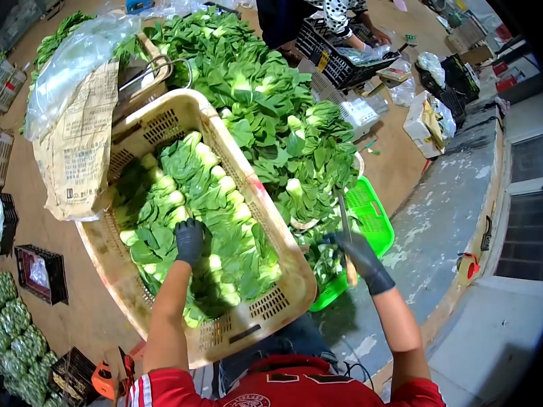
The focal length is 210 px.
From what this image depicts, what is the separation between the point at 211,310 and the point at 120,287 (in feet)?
1.03

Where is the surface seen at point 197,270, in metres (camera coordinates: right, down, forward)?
(-0.233, 0.217, 0.616)

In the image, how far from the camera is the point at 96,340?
0.95m

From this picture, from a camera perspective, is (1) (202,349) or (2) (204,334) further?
(2) (204,334)

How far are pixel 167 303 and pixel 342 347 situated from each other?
779 millimetres

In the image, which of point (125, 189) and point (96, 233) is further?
point (125, 189)

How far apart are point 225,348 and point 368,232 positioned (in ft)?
3.92

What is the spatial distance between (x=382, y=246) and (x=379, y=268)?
99.9cm

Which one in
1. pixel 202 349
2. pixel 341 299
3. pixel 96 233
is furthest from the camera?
pixel 341 299

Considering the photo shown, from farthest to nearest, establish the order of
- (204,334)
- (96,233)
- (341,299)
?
(341,299) > (204,334) > (96,233)

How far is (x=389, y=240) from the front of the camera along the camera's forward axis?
1.11m

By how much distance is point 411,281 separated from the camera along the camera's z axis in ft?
2.56

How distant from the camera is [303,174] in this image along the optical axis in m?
0.76

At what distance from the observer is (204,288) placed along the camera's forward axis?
61.2 cm

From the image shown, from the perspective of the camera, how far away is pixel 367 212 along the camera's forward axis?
1.26 metres

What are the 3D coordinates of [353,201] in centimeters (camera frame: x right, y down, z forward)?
(54.2, -1.5, 131.0)

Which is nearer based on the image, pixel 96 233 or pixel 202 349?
pixel 96 233

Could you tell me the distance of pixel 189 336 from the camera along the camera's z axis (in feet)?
1.80

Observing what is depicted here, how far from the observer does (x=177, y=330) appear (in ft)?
0.95

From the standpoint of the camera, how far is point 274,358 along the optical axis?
0.38 meters

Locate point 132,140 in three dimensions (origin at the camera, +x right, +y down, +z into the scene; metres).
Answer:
(-0.406, -0.191, 0.499)

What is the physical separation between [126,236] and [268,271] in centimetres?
48.0

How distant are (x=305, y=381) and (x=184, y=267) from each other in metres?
0.37
